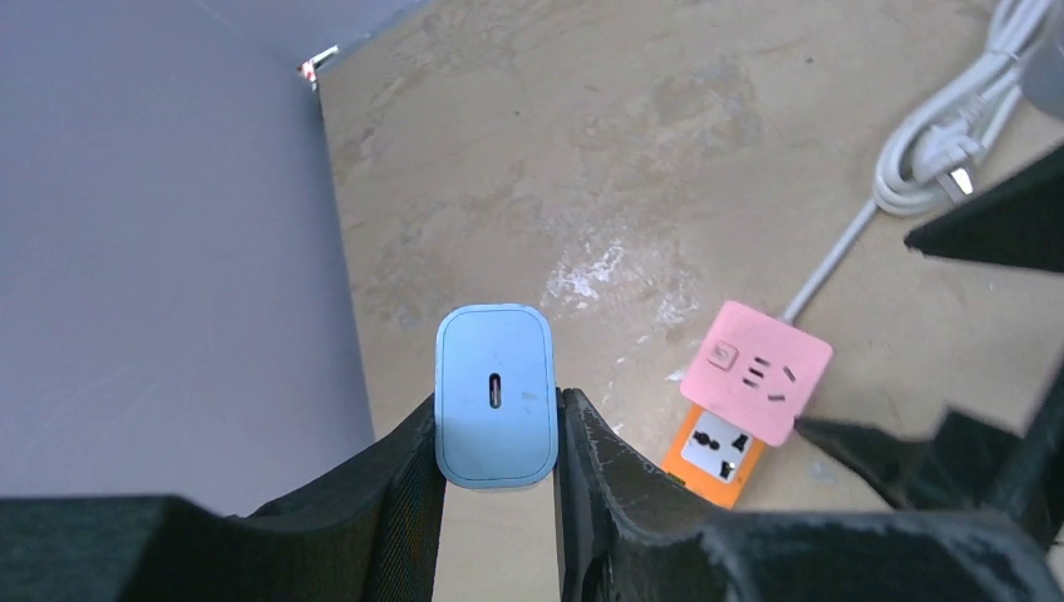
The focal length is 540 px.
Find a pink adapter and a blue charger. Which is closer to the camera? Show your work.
Pink adapter: pixel (759, 366), depth: about 27.7 cm
Blue charger: pixel (497, 400), depth: about 12.3 cm
Compare the depths: 12.3 < 27.7
Closer: blue charger
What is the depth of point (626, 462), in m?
0.091
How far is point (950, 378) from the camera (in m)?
0.317
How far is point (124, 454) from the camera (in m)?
0.326
